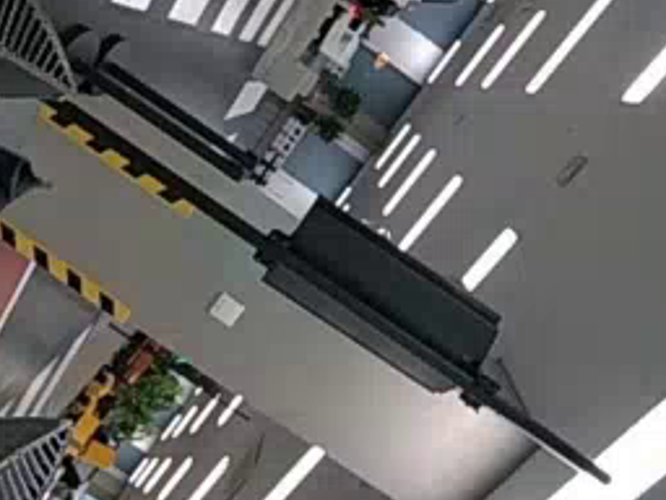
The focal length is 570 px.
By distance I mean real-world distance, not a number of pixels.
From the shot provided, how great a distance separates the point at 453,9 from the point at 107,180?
332.73 inches

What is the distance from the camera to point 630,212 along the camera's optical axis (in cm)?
315.2

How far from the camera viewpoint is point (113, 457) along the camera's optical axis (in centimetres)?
791.4

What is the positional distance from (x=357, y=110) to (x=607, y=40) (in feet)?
16.25

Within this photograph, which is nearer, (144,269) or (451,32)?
(144,269)

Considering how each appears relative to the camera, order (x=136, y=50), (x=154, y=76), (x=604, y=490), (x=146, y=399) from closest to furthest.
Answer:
(x=604, y=490) < (x=136, y=50) < (x=154, y=76) < (x=146, y=399)

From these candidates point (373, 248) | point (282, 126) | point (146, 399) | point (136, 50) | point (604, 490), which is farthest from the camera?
point (282, 126)

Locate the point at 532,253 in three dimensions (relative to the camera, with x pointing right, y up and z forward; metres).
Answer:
(1.289, -0.027, 3.832)

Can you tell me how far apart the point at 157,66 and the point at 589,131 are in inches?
118.80

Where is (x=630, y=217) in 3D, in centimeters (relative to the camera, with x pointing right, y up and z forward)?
(155.8, 17.1, 312.9)

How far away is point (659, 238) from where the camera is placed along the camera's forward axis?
9.240ft

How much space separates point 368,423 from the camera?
8.345 feet

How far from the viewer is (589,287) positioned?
120.10 inches

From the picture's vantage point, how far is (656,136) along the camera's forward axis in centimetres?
339.3

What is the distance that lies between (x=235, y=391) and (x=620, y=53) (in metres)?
4.00

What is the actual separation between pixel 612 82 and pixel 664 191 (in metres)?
1.73

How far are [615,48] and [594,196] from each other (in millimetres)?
1871

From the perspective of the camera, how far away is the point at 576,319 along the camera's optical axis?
2.98 metres

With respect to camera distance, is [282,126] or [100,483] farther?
[282,126]

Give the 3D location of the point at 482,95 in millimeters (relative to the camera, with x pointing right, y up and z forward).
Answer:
(1911, 2009, 7538)

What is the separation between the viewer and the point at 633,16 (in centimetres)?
481.9

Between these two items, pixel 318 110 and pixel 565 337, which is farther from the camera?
pixel 318 110

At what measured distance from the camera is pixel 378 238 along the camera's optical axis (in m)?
1.75
